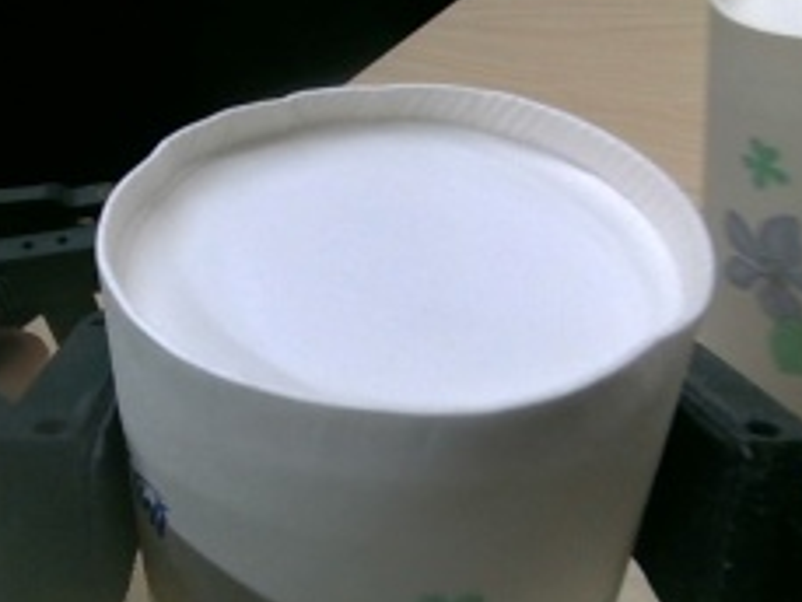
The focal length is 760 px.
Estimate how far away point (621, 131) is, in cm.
40.1
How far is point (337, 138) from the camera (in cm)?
8.6
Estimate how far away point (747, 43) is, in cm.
11.4
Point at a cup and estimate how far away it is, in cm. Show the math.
Pixel: (408, 264)
Edges: (123, 410), (673, 400)
Apparent size = √((673 - 123)² + (410 - 400)²) = 550 px
Actual size ≈ 4.7 cm
Distance from the camera = focal length × actual size / apparent size = 760 × 4.7 / 550 = 6.5 cm
